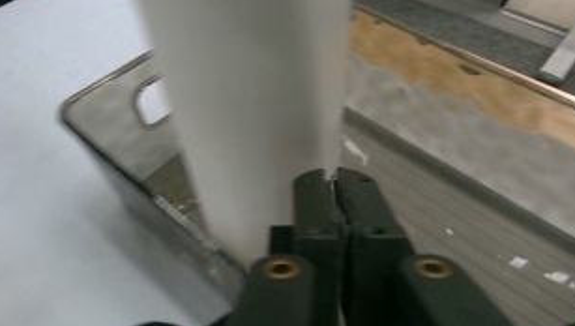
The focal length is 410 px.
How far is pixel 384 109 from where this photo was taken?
10.35 inches

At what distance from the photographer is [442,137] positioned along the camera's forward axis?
0.797 feet

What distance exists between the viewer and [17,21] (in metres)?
0.36

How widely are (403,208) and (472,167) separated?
0.05 m

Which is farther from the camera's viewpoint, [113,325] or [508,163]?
[508,163]

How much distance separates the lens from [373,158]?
255 mm

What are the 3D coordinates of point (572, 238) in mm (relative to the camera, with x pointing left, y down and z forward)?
(-156, 42, 217)

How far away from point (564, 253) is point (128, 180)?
22.1 centimetres

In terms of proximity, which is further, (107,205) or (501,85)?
(107,205)

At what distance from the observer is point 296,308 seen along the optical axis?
0.199 feet

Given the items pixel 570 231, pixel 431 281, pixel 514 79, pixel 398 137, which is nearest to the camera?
pixel 431 281

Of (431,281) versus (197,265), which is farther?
(197,265)

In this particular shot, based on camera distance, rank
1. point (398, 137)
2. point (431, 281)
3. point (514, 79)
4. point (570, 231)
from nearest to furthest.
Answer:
point (431, 281) < point (514, 79) < point (570, 231) < point (398, 137)

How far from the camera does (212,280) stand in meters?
0.19

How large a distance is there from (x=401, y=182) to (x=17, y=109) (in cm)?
27.1

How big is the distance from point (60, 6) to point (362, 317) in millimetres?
404

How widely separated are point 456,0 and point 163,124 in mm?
1527

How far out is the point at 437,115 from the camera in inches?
9.26

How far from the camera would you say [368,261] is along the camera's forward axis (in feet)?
0.25

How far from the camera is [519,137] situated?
20.7 cm

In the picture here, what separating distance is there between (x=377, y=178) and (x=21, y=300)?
0.672ft

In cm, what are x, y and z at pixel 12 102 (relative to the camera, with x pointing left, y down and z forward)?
(19.9, -4.4, 29.9)

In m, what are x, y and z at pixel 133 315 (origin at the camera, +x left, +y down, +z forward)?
(0.077, 0.077, 0.202)
